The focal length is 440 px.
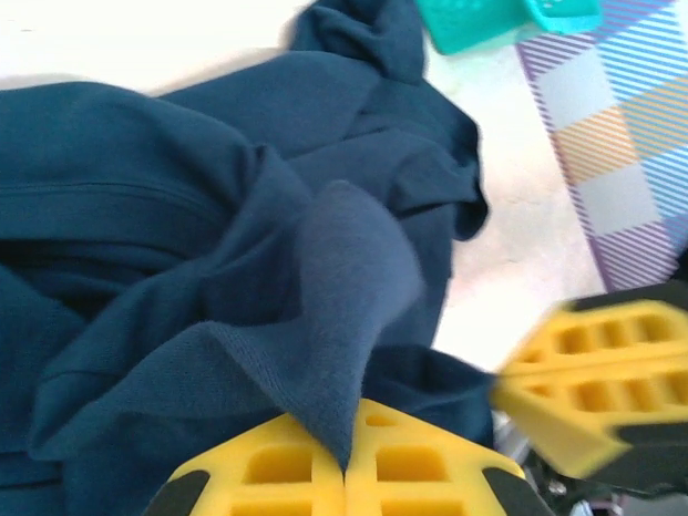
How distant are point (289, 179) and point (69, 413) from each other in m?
0.131

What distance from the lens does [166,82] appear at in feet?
0.769

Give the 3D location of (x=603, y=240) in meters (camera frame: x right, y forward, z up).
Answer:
(0.397, 0.664, 0.026)

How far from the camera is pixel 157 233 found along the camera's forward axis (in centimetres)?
17.6

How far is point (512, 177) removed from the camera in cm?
49.4

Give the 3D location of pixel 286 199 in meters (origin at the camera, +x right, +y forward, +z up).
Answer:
(-0.027, 0.205, 0.027)

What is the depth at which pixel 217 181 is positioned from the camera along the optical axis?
0.622ft

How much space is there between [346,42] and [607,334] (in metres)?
0.253

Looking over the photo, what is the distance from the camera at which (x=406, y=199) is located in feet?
0.992

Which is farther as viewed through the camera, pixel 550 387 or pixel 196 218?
pixel 196 218

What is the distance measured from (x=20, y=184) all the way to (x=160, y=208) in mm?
47

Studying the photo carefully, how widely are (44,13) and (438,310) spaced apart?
281 millimetres

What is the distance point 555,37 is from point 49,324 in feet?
2.380

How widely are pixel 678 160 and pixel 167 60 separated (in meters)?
0.643

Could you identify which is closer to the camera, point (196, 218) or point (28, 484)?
point (28, 484)

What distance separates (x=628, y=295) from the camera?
5.88 inches

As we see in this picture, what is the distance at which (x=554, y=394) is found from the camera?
137mm

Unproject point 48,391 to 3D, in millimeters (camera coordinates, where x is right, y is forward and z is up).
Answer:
(-92, 133, -41)

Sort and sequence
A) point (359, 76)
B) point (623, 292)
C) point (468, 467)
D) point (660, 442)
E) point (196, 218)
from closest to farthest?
point (468, 467), point (660, 442), point (623, 292), point (196, 218), point (359, 76)

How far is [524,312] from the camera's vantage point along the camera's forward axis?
43.8 cm

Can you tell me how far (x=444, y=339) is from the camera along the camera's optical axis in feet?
1.117

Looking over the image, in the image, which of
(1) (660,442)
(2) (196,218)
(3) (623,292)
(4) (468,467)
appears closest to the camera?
(4) (468,467)
